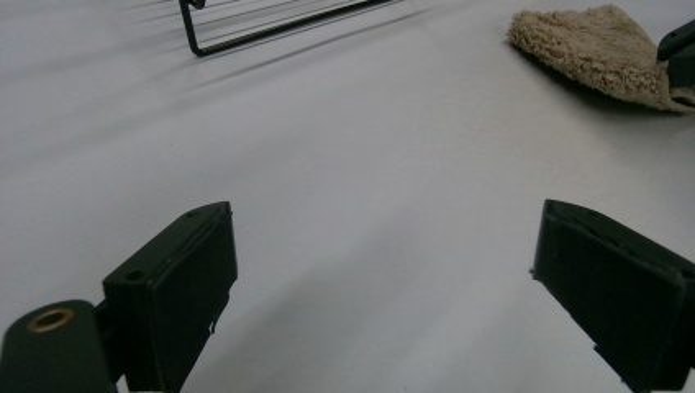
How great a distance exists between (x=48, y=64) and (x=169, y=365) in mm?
209

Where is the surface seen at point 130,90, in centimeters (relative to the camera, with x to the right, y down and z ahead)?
(-11.7, -5.7, 18.9)

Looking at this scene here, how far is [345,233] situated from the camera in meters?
0.157

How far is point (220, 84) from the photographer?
0.667 feet

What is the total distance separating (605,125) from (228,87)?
24.5 centimetres

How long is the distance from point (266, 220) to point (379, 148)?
0.243 ft

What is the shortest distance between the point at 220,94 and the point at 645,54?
285 mm

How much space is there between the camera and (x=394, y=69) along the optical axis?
0.239m

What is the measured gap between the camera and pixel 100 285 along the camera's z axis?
128mm

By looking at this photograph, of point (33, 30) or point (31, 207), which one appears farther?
point (33, 30)

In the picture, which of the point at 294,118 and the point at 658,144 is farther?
the point at 658,144

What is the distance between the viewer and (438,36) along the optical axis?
0.902 feet

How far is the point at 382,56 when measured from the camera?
24.6 centimetres

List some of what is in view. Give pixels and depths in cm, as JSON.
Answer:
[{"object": "cloth", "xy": [594, 53], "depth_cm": 24.5}]

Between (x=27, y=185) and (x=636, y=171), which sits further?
(x=636, y=171)

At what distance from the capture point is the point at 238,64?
0.710 feet

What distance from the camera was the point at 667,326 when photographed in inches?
2.38

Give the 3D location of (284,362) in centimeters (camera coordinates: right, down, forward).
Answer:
(-2.2, 5.7, 12.3)
